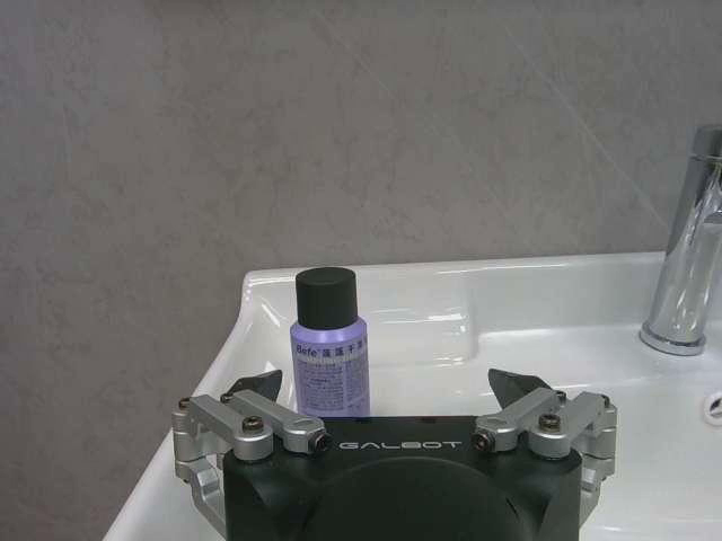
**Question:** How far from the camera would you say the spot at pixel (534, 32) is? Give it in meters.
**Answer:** Approximately 0.386 m

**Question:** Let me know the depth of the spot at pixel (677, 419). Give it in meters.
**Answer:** Approximately 0.361 m

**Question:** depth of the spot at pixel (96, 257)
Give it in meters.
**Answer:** Approximately 0.441 m

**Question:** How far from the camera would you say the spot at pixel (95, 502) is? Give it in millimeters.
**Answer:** Approximately 539 mm

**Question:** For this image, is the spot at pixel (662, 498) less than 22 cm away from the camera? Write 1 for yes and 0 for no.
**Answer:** 0

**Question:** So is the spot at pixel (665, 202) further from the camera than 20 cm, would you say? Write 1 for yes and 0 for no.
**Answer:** 1

